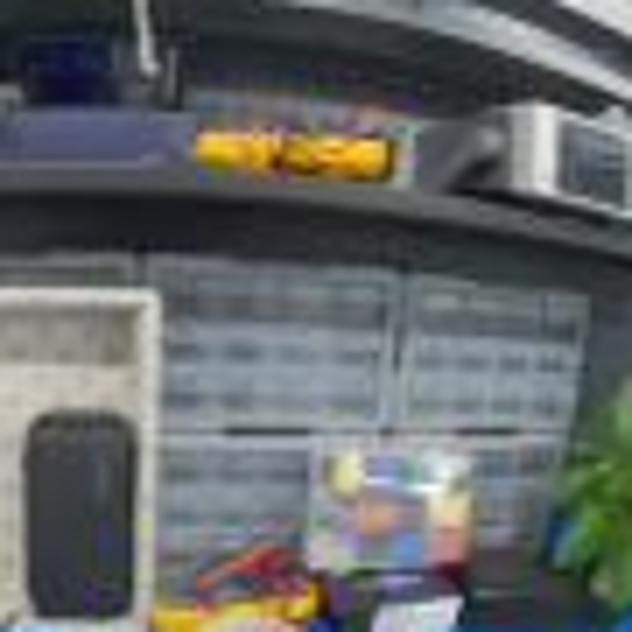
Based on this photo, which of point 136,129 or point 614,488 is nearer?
point 136,129

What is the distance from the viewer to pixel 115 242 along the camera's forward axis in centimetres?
75.2

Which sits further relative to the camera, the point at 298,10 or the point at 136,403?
the point at 298,10

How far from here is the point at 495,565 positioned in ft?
2.122

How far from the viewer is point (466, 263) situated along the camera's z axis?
0.893 meters

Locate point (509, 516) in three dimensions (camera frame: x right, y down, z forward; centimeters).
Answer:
(27.3, 26.0, 78.2)

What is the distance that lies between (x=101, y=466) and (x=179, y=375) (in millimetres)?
139

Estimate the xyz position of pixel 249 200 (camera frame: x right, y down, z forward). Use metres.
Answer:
(-0.054, -0.100, 0.520)

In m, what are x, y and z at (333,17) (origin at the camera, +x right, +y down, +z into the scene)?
(0.032, -0.327, 0.618)

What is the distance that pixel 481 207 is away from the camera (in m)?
0.547

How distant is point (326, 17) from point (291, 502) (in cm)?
54.5

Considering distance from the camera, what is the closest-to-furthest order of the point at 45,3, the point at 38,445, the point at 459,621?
1. the point at 38,445
2. the point at 45,3
3. the point at 459,621

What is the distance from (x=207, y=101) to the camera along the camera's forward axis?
0.767m

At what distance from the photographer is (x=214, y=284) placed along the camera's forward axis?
2.055 ft

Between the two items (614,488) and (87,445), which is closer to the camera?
(87,445)

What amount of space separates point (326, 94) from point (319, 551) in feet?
1.908

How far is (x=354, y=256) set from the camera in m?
0.843

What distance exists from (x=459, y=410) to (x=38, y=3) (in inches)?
26.30

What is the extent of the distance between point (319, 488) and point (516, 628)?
286 millimetres

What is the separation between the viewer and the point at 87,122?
543mm

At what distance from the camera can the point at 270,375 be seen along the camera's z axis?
25.91 inches

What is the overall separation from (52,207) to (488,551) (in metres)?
0.685

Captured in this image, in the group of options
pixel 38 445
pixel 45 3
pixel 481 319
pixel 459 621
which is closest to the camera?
pixel 38 445
